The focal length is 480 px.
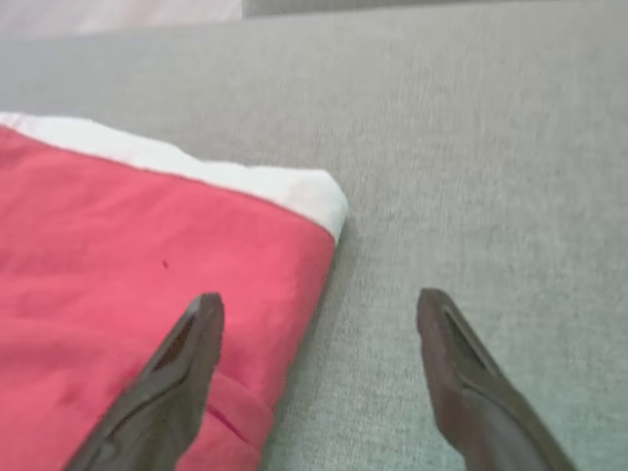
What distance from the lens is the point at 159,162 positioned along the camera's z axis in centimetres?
18.3

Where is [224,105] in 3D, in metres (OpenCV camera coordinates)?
(-0.048, -0.070, 0.266)

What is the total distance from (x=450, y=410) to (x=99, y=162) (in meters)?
0.158

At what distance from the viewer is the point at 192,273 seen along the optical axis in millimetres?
159

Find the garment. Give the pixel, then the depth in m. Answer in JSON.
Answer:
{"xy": [76, 296], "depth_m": 0.155}

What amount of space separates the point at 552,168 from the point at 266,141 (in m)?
0.126

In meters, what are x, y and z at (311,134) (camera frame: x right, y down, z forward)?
(-0.001, -0.047, 0.232)

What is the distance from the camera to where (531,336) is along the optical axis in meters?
0.151

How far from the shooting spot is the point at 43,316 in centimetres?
14.9

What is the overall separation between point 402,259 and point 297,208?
0.141 feet

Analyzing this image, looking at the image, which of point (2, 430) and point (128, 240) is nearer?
point (2, 430)

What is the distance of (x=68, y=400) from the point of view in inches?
4.99

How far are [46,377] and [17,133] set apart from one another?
109mm

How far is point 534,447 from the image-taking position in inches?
2.60

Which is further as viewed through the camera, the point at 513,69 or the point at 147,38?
the point at 147,38

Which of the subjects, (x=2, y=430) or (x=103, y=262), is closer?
(x=2, y=430)

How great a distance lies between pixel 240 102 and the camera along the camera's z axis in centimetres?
26.4

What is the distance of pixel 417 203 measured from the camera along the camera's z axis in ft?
0.631
